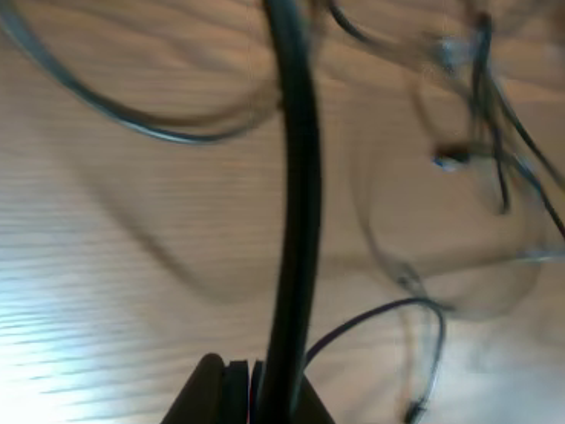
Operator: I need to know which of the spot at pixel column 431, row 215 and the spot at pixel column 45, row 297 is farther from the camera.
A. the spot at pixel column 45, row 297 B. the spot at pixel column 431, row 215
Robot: B. the spot at pixel column 431, row 215
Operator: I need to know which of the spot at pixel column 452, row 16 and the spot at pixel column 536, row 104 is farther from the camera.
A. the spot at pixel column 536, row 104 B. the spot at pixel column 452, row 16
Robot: A. the spot at pixel column 536, row 104
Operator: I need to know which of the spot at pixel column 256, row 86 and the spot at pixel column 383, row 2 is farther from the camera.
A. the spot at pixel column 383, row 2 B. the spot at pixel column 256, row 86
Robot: A. the spot at pixel column 383, row 2
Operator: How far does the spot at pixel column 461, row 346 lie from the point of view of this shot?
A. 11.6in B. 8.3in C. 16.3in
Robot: C. 16.3in
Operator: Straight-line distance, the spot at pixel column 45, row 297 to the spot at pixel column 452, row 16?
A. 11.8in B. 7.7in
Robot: A. 11.8in
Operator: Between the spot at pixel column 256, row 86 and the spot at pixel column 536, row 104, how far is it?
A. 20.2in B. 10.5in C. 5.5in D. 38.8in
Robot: B. 10.5in
